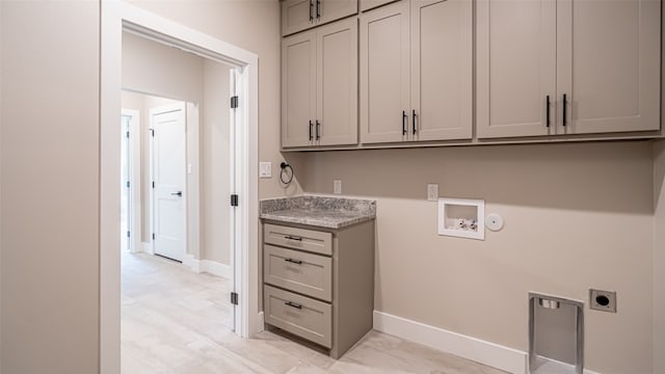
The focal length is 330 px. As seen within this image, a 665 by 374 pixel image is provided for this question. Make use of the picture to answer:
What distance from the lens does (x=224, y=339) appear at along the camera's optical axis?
8.06 feet

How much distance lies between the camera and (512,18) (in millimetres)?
1786

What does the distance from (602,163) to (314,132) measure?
1830mm

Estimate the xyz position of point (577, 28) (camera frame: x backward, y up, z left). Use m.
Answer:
(-1.63, 0.79, -1.22)

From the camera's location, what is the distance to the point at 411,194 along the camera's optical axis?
8.02 ft

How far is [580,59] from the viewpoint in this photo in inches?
64.0

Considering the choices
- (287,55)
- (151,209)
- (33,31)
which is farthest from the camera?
(151,209)

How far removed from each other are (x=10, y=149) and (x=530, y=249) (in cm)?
276

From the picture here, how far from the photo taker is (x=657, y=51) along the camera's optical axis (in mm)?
1471

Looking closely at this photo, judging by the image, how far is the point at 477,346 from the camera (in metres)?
2.18

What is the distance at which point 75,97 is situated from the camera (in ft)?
5.19

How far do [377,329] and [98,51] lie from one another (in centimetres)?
257

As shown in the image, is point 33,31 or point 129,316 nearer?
point 33,31

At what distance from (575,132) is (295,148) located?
1841 mm

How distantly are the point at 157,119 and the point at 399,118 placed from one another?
12.9 feet

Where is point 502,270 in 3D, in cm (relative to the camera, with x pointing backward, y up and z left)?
(-211, -54, -110)

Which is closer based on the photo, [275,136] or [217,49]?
[217,49]

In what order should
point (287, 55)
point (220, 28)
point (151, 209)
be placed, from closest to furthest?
point (220, 28), point (287, 55), point (151, 209)

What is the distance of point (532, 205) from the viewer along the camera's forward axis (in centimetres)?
202

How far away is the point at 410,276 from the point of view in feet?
8.12

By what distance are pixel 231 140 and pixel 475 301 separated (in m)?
2.14

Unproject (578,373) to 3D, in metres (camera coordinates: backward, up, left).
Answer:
(-1.89, -1.08, -1.43)

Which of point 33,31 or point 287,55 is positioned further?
point 287,55
